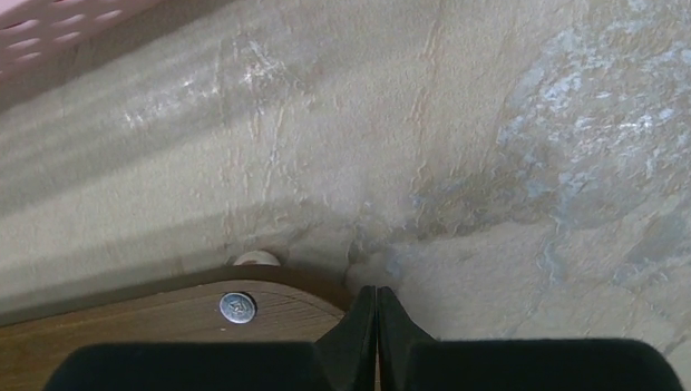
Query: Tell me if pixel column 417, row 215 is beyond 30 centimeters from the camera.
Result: No
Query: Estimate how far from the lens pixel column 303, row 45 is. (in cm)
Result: About 15.1 centimeters.
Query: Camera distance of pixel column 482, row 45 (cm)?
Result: 14.1 centimeters.
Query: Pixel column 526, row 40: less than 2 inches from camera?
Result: No
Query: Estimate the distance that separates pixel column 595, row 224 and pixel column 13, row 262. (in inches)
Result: Around 8.7 inches, point to point.
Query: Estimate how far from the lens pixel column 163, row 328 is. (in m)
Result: Around 0.177 meters.
